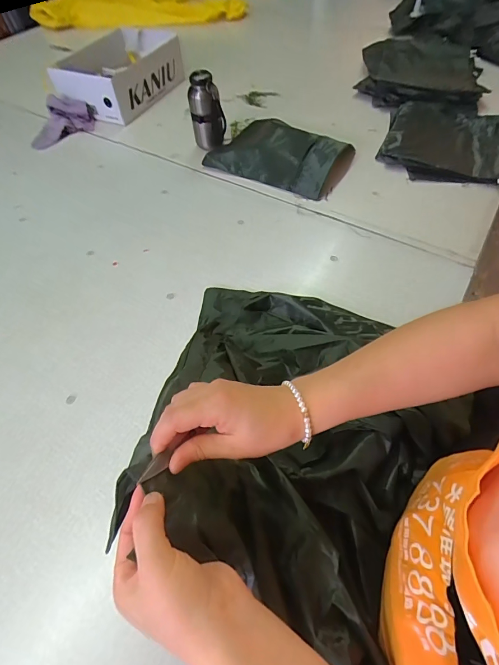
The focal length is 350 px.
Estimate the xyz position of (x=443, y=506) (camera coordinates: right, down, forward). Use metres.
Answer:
(0.183, 0.164, 0.329)

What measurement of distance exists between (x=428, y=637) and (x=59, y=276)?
0.765 meters

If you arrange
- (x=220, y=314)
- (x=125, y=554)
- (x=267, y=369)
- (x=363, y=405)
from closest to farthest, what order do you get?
(x=125, y=554) < (x=363, y=405) < (x=267, y=369) < (x=220, y=314)

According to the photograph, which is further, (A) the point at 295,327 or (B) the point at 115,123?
(B) the point at 115,123

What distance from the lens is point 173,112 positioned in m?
1.061

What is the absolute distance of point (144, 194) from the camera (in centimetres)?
85.9

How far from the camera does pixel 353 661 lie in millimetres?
317

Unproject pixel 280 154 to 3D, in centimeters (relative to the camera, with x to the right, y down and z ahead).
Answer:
(7.3, -42.1, 82.9)

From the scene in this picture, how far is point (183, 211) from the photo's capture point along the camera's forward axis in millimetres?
805

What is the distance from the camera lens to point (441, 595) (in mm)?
293

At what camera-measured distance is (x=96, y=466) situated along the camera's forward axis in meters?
0.500

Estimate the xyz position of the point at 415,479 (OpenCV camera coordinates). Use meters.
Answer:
(0.215, 0.191, 0.452)

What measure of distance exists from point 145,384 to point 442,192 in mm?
772

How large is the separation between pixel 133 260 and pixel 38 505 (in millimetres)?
458

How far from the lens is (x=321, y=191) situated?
0.796 m

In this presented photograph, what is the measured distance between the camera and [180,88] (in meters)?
1.123

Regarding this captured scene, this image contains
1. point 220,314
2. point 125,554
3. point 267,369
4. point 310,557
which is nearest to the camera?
point 125,554

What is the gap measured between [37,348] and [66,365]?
2.90 inches

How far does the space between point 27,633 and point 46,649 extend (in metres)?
0.028

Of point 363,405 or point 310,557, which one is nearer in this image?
point 363,405

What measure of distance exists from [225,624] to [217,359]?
0.329 meters

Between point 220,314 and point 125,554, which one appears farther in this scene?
point 220,314

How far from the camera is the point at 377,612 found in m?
0.371
